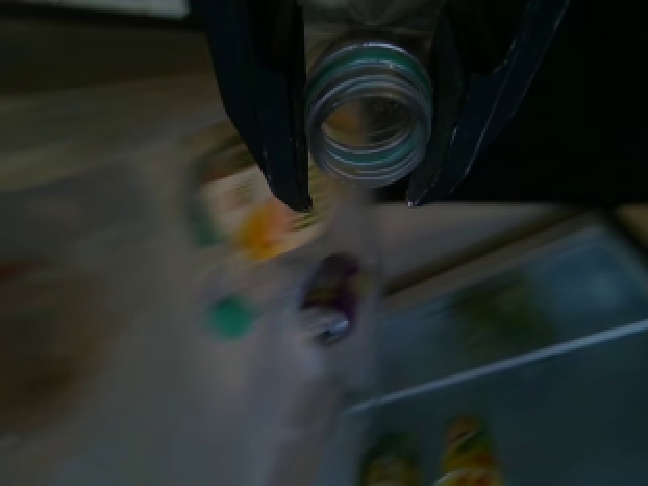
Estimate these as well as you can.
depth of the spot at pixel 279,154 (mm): 85
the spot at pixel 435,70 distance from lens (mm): 76
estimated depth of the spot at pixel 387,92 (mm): 77
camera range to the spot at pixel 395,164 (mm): 93
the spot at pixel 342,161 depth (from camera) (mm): 95
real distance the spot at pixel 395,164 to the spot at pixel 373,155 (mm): 5
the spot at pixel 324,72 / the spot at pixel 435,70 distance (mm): 21
